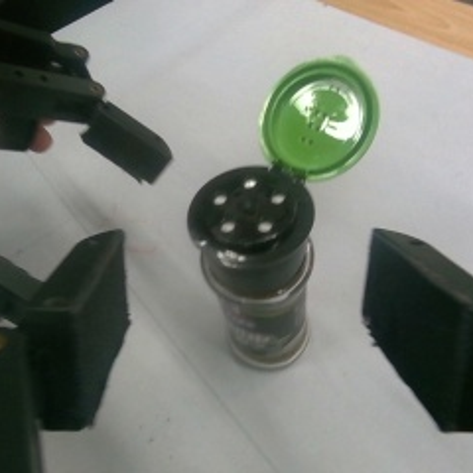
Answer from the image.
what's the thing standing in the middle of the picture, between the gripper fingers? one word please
jar
Planning a pinch grasp on the open lid @ <320, 119>: how wide is it (m)? Leave out the unit.
0.038
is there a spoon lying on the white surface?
no, there's no spoon
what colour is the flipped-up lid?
it's bright green.
